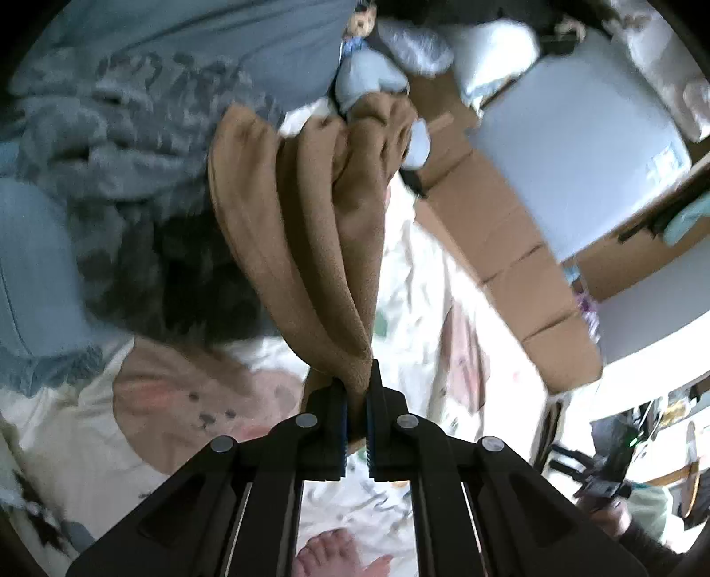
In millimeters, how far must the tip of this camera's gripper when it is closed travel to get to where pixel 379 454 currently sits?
66

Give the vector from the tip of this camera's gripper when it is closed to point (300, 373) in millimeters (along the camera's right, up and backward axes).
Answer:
(-65, -54, -186)

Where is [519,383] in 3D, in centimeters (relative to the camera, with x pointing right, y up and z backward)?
(41.8, -21.2, -58.2)

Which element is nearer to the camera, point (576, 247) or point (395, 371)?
point (395, 371)

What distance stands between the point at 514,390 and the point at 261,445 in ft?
2.176

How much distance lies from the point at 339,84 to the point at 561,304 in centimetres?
71.7

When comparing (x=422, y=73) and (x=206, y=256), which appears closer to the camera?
(x=206, y=256)

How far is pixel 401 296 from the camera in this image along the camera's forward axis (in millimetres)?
461

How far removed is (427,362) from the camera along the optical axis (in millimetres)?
437

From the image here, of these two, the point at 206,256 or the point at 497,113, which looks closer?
the point at 206,256

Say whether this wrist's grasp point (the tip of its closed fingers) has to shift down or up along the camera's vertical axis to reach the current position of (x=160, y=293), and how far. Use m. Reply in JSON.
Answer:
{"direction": "up", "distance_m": 0.040}

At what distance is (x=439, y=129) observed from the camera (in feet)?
1.844

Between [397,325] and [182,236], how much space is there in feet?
1.091

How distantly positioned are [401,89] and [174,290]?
0.623m

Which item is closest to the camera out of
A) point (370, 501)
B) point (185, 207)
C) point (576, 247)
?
point (185, 207)

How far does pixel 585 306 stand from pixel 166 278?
0.903 metres

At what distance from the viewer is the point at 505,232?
60.0 centimetres

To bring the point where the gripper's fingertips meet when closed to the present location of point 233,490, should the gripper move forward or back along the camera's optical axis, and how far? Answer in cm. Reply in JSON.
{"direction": "back", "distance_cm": 7.7}

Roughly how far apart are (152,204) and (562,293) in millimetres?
804

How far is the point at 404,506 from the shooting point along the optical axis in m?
0.296

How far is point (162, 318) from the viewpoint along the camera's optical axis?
0.205 m

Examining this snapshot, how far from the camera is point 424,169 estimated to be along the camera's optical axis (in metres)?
0.658

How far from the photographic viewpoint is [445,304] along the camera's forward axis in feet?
1.689

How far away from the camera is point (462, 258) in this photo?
686 millimetres

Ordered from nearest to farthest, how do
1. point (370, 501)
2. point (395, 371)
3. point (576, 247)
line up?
point (370, 501)
point (395, 371)
point (576, 247)

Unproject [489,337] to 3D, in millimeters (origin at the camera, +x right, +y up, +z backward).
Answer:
(312, -88, -577)

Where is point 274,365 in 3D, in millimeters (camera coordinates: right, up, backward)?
(-94, -76, -302)
